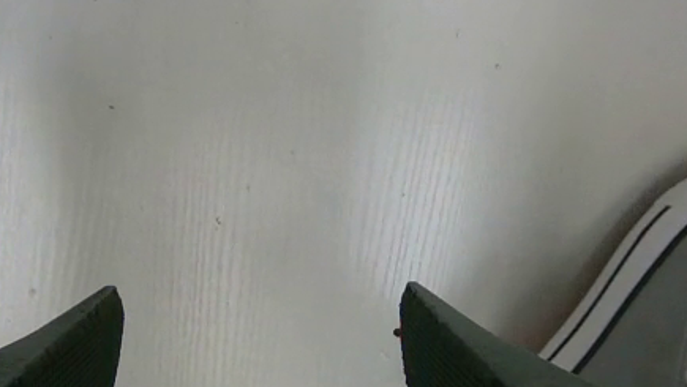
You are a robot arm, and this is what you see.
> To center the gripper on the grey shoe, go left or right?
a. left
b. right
b
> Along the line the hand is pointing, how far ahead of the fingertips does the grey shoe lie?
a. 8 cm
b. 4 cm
a
